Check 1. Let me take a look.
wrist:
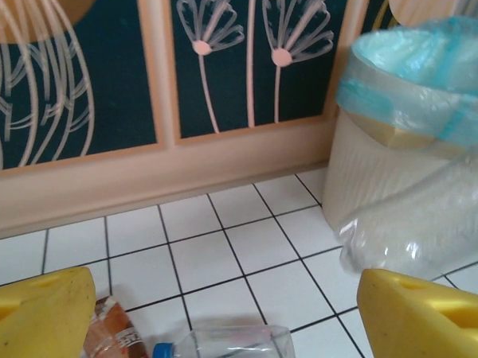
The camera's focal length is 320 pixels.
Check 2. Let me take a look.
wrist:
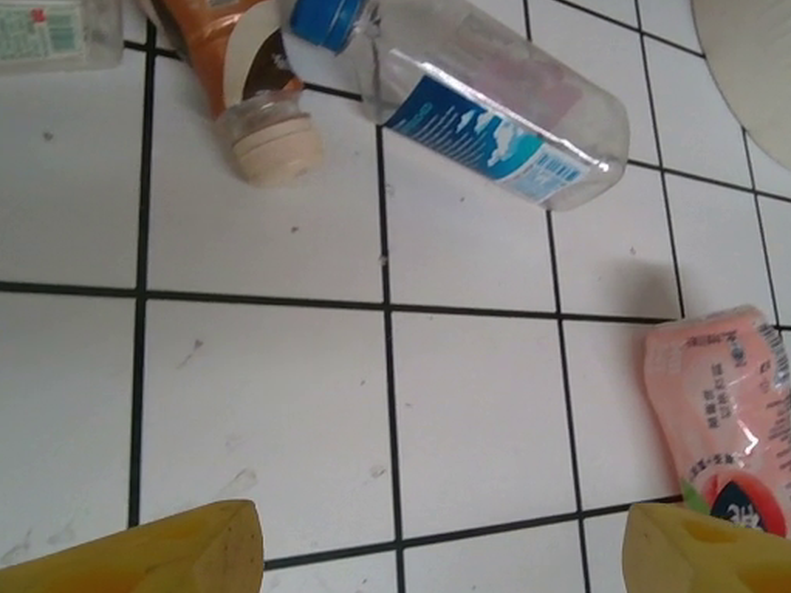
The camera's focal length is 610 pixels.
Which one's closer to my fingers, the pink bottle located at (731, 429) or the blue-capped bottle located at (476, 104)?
the blue-capped bottle
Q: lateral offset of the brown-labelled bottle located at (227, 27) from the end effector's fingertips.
left: 3.0 in
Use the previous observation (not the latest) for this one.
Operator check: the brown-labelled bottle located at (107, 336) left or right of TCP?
left
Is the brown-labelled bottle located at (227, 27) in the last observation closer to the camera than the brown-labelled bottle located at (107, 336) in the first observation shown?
yes
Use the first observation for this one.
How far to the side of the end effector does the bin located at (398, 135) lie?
right: 7.8 in
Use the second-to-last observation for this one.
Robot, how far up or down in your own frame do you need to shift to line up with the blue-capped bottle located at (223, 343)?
down: 12.4 in
